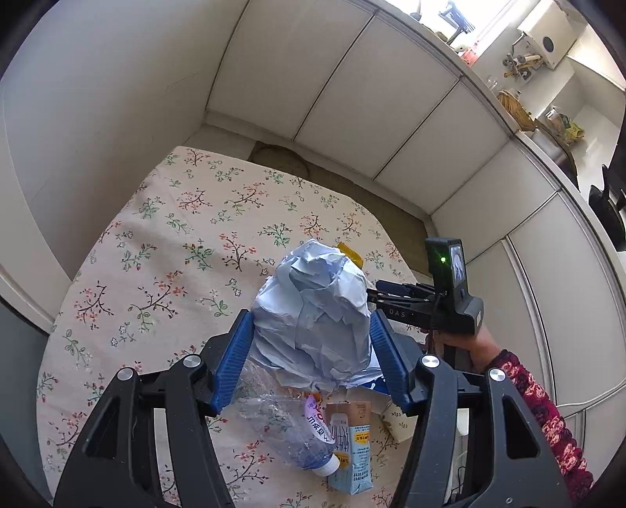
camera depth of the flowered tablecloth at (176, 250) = 263 millimeters
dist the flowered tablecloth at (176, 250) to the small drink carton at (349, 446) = 303 millimeters
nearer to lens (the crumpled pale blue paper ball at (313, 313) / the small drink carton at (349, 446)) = the crumpled pale blue paper ball
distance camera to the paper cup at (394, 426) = 255 millimeters
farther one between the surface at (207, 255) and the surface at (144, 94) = the surface at (144, 94)
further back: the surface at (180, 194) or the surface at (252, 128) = the surface at (252, 128)
